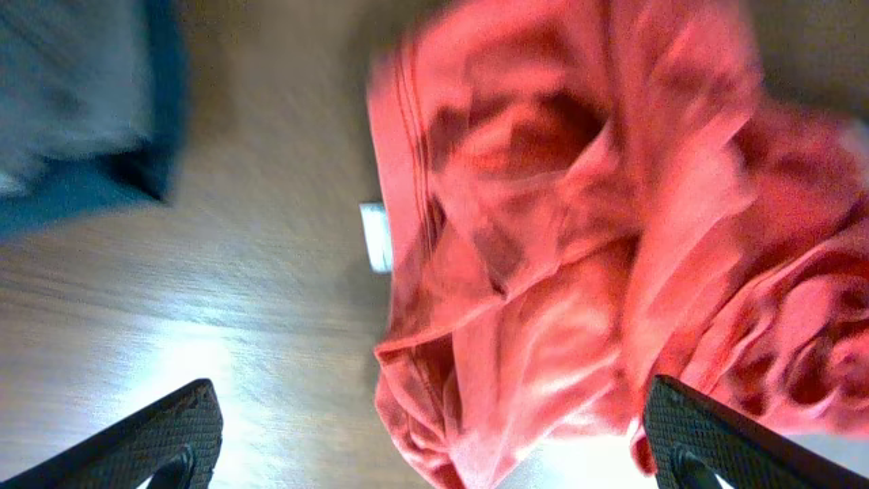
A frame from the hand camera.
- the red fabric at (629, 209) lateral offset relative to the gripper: 9 centimetres to the right.
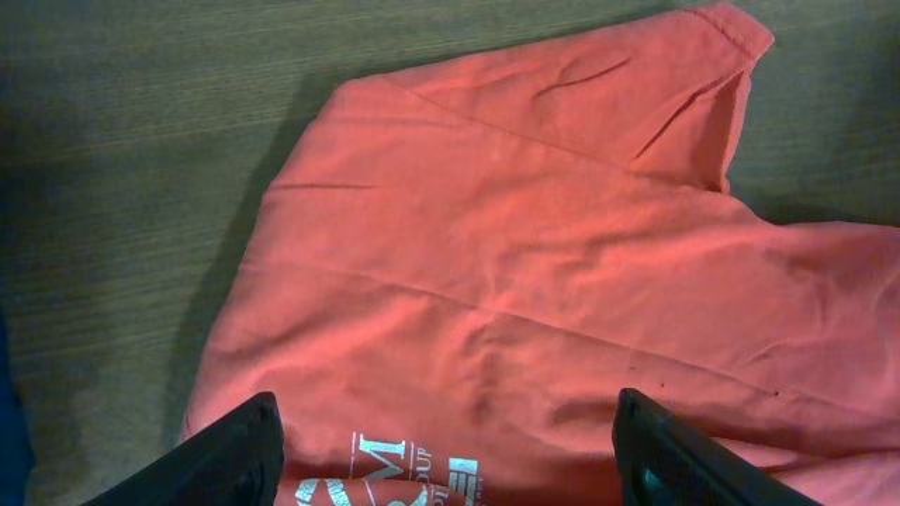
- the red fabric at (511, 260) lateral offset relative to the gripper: 3 centimetres to the right.
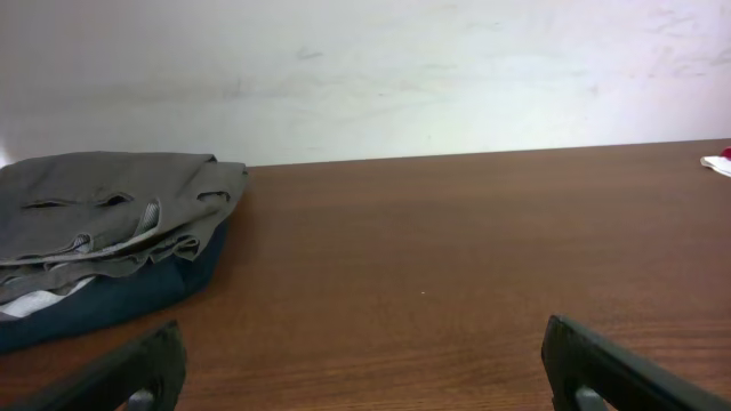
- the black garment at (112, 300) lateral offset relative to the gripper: 21 centimetres to the left.
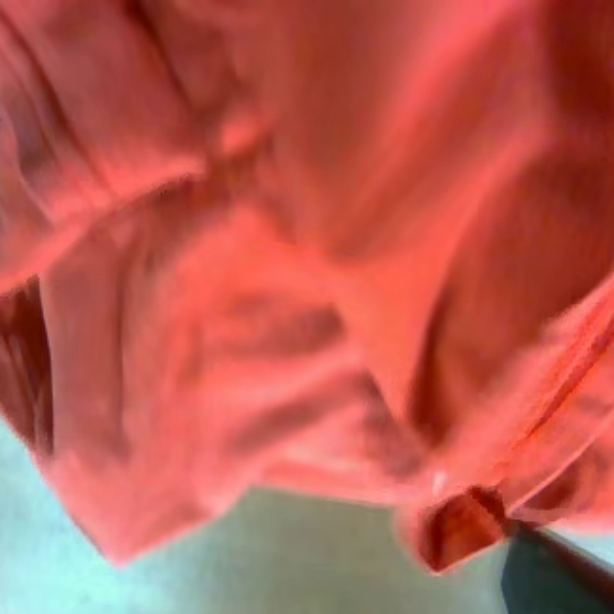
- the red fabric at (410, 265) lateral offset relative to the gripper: 4 centimetres to the right.
